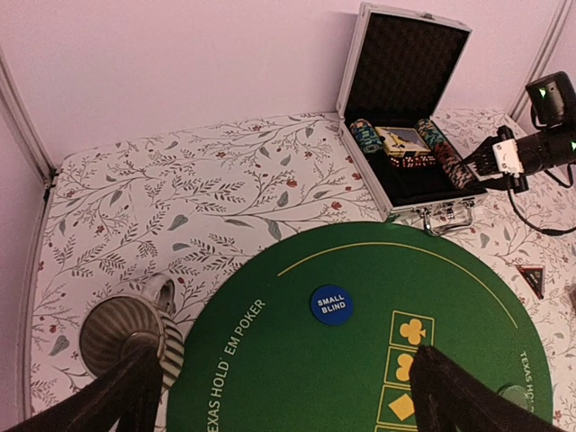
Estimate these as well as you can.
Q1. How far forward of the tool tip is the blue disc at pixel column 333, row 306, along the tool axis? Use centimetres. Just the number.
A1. 19.2

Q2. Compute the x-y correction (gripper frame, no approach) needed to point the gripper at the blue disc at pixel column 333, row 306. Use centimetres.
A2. 5.3 right / 15.2 down

